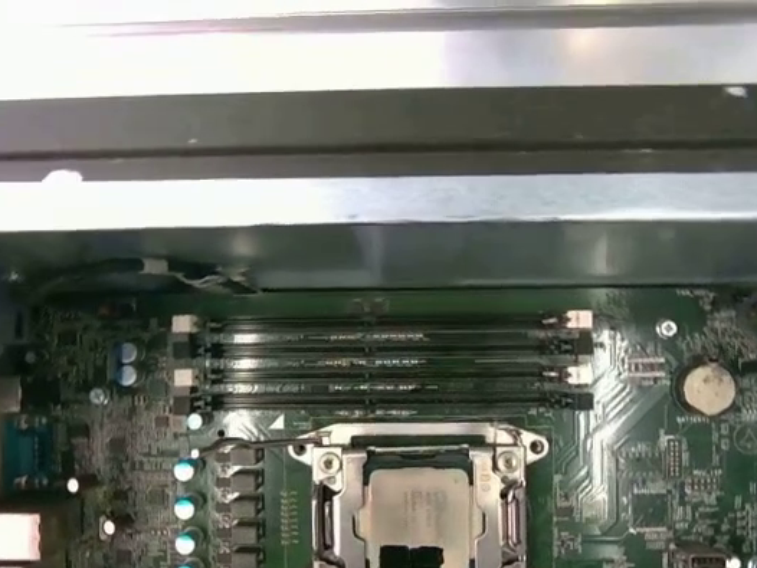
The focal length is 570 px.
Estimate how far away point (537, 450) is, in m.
0.227
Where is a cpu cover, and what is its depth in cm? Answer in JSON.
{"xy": [334, 505], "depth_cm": 22.2}
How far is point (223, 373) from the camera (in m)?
0.226
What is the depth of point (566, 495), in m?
0.226
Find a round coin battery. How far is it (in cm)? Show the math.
Pixel: (705, 384)
Endpoints: (677, 388), (737, 388)
Size in pixels = 737 − 677 = 60 px
Real size ≈ 2.3 cm
Distance from the camera = focal length × real size ÷ size in pixels = 570 × 2.3 ÷ 60 = 21.9 cm
